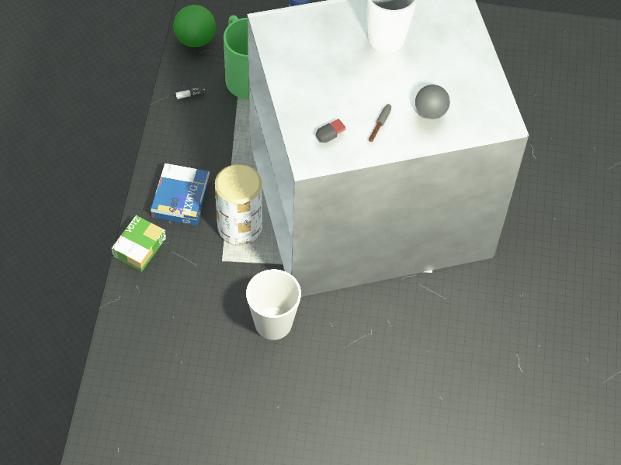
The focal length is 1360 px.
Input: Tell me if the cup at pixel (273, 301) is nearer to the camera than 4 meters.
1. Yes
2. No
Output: 1.
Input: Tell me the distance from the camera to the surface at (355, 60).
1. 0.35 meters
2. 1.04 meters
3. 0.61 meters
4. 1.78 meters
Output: 4.
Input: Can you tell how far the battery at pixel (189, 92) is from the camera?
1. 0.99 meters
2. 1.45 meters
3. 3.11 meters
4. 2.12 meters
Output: 4.
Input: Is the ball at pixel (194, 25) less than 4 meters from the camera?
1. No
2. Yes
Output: 2.
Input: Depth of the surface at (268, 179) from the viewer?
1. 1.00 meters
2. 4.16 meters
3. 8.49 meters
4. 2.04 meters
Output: 4.
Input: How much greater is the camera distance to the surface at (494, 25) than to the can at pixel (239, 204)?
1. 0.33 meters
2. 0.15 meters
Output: 1.
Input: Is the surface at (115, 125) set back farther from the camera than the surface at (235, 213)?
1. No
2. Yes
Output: 2.
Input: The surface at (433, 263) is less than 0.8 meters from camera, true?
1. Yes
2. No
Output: 2.
